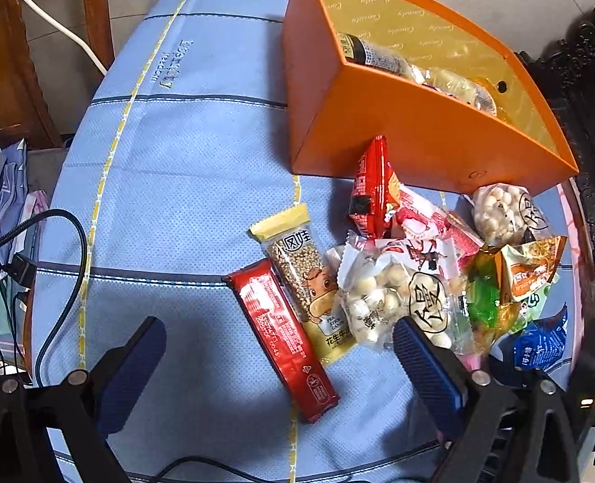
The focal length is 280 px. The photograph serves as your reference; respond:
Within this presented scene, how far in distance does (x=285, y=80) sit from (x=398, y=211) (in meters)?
0.172

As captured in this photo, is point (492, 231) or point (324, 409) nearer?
point (324, 409)

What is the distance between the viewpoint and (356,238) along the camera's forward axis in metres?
0.183

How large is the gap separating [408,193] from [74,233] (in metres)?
0.265

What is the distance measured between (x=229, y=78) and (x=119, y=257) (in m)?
0.193

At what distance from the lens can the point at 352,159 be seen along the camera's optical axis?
0.651 feet

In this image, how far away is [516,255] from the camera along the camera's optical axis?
17.0 centimetres

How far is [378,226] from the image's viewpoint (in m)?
0.172

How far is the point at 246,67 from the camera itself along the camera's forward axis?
0.791 ft

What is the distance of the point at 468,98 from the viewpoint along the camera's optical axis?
0.265 m

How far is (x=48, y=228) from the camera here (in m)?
0.157

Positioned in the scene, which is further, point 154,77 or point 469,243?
point 154,77

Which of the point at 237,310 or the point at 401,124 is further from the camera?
the point at 237,310

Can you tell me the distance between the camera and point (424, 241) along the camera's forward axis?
7.20 inches

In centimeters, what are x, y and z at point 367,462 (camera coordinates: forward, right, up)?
(17.2, 6.2, -18.3)

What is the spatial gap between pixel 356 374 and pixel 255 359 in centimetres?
7.7

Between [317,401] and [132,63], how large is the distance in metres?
0.359

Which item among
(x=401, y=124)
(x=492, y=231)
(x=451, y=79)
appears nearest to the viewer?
(x=401, y=124)

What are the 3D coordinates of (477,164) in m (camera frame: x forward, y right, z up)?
(0.198, 0.157, 0.066)

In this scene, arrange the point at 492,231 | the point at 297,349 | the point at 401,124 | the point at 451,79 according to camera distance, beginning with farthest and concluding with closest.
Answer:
the point at 451,79 → the point at 492,231 → the point at 297,349 → the point at 401,124

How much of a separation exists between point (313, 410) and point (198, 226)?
155mm

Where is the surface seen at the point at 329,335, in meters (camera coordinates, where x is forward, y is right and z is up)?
(0.184, 0.023, -0.065)

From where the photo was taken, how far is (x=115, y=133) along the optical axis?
0.625 ft
